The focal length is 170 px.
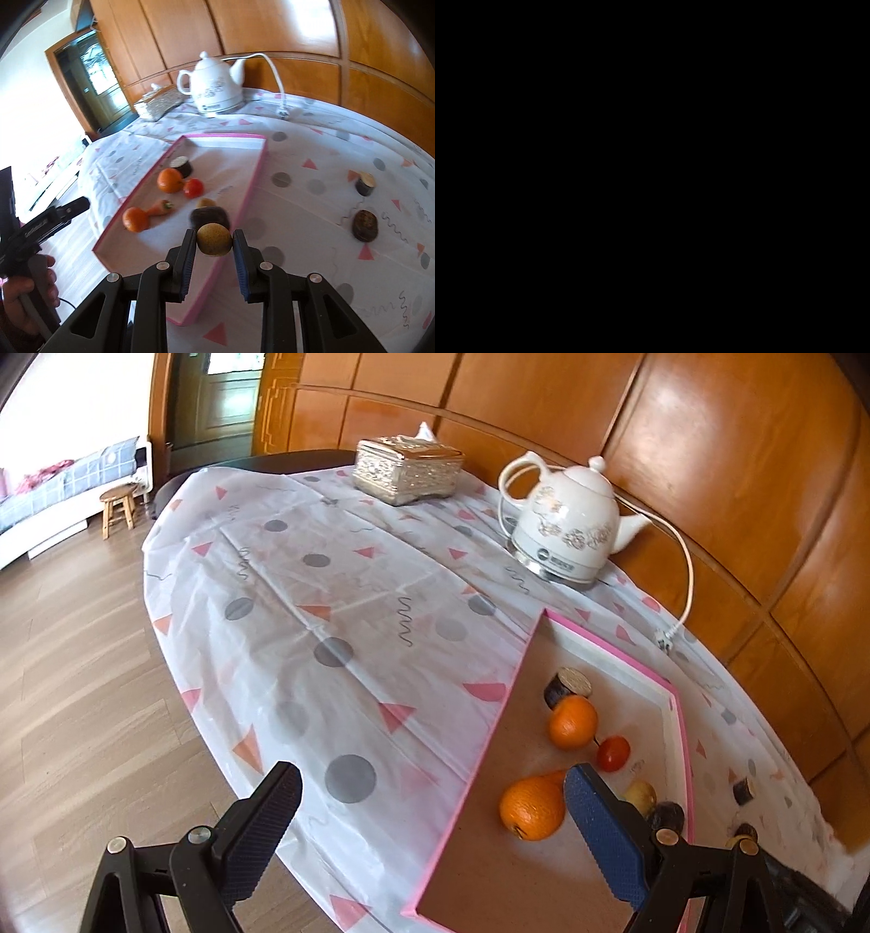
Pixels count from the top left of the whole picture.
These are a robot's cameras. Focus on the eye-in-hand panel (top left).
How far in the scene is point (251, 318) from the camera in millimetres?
131

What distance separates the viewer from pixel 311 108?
1.149 feet

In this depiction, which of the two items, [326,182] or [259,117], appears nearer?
[326,182]

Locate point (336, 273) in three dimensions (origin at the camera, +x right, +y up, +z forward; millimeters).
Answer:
(140, -95, 133)

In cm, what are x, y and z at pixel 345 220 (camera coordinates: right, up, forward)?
(17.7, -4.2, 16.9)

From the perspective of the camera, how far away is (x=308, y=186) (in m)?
0.22

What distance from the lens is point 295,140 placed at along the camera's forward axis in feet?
0.94

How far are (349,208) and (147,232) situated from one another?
0.30m

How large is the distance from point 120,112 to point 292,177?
4.50 meters

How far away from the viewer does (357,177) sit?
0.20 meters

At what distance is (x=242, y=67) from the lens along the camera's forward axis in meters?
0.36

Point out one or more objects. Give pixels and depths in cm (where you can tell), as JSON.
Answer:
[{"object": "tomato", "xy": [193, 188], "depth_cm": 24.1}, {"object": "patterned tablecloth", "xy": [313, 217], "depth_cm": 18.7}, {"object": "pink-rimmed shallow box", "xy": [246, 190]}, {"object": "small yellow fruit", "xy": [206, 202], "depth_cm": 21.5}, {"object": "carrot", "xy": [159, 208], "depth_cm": 23.6}, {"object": "white electric kettle", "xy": [214, 86], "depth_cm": 38.6}]

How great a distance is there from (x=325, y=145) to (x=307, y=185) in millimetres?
114

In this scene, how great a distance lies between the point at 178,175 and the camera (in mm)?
260

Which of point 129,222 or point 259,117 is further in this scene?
point 259,117

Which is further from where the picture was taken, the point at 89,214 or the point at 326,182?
the point at 89,214

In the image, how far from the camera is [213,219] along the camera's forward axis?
185mm

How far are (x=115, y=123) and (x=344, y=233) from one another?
426.7 cm
